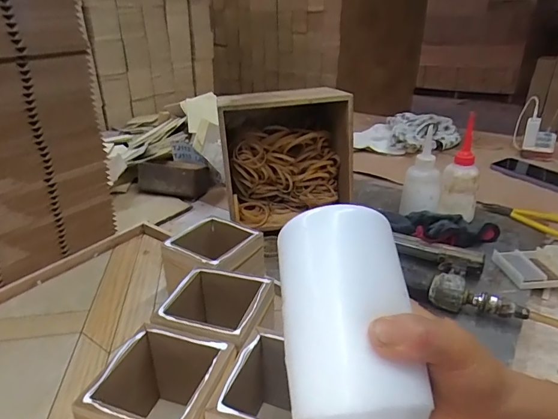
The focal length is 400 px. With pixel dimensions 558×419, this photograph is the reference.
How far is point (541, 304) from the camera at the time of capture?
0.505 meters

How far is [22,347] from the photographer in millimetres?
442

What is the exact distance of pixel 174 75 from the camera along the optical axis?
4.349 feet

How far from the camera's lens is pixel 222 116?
0.557 m

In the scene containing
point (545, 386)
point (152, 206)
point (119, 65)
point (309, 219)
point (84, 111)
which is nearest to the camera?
point (309, 219)

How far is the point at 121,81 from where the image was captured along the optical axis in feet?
3.844

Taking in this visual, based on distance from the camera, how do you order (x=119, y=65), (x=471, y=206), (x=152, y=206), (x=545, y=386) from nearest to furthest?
(x=545, y=386)
(x=471, y=206)
(x=152, y=206)
(x=119, y=65)

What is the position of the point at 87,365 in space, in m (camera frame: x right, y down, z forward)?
(-0.201, 0.164, 0.421)

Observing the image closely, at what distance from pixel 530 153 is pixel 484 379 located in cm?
95.2

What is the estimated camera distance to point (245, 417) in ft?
0.893

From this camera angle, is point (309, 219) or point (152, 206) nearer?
point (309, 219)

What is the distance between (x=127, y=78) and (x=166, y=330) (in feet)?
3.415

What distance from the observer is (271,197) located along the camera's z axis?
66.8cm

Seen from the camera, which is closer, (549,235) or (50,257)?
(50,257)

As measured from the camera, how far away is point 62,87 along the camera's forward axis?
0.496 metres

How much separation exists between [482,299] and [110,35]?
1.112 metres

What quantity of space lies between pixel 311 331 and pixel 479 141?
3.475 ft

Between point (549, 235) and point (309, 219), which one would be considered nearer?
point (309, 219)

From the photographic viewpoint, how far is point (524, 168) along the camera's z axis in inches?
36.43

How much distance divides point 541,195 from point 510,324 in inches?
19.23

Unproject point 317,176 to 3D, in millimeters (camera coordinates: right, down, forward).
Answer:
(63, -55, 658)

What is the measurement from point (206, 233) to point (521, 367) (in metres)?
0.398

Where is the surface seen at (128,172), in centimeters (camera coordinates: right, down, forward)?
(-31.1, -7.6, 82.9)
